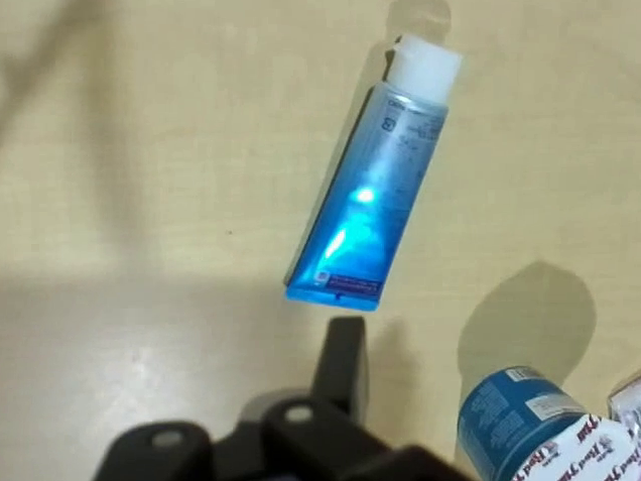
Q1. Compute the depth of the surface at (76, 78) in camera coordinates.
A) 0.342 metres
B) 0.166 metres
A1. A) 0.342 metres

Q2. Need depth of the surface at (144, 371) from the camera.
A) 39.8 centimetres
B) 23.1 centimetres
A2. A) 39.8 centimetres

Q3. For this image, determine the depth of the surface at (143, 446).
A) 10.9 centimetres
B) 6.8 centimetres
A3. A) 10.9 centimetres

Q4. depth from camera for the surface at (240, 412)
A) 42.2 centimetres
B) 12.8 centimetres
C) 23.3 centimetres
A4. A) 42.2 centimetres

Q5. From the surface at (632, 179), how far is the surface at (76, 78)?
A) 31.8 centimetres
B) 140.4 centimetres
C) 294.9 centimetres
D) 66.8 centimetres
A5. A) 31.8 centimetres

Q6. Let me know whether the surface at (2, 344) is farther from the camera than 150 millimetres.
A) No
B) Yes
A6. B) Yes

